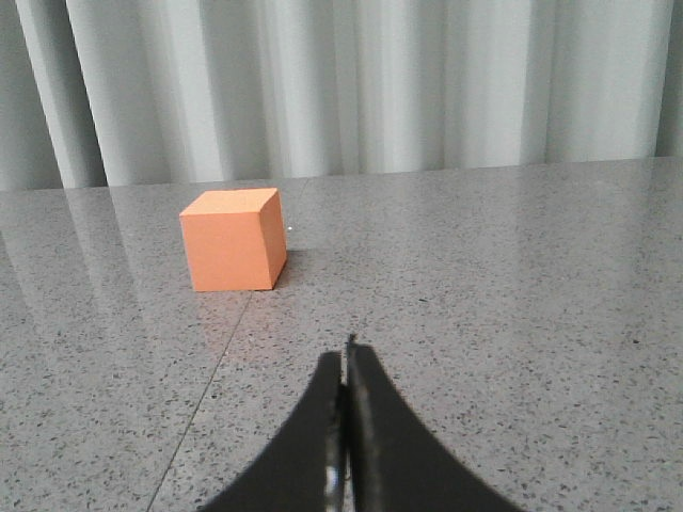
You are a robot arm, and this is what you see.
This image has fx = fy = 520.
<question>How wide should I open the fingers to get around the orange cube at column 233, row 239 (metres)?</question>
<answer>0.081</answer>
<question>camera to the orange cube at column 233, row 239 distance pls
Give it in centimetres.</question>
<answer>38.0</answer>
